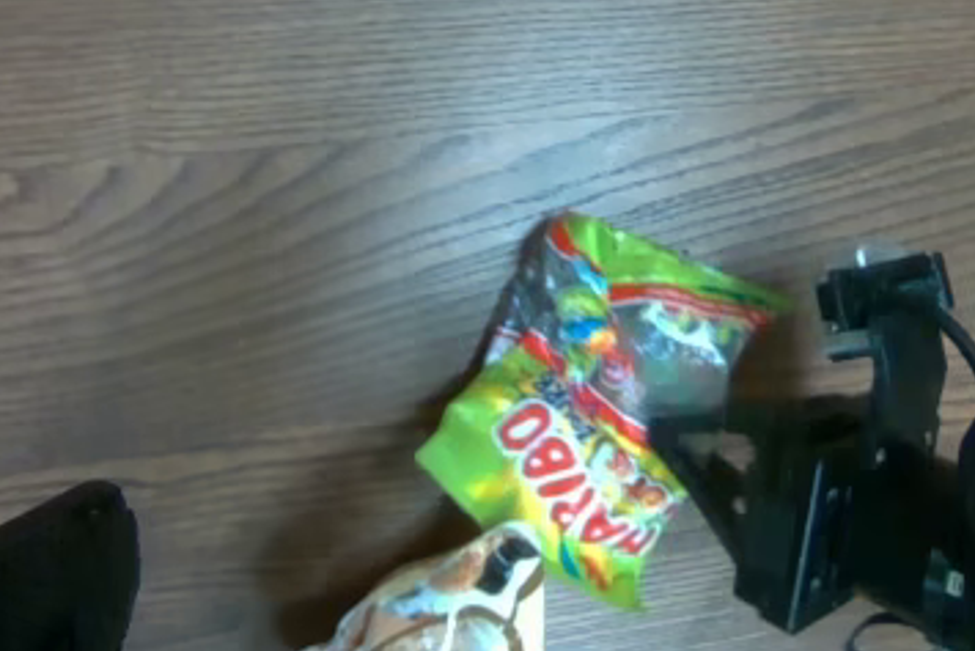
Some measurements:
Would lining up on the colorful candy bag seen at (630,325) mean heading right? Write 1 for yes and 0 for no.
1
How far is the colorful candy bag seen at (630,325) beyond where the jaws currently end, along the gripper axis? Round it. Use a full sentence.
The axial distance from the jaws to the colorful candy bag seen at (630,325) is 0.25 meters.
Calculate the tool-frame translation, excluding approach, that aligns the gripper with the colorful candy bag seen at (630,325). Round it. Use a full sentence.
The in-plane displacement from the gripper axis to the colorful candy bag seen at (630,325) amounts to 0.01 meters to the right and 0.14 meters down.
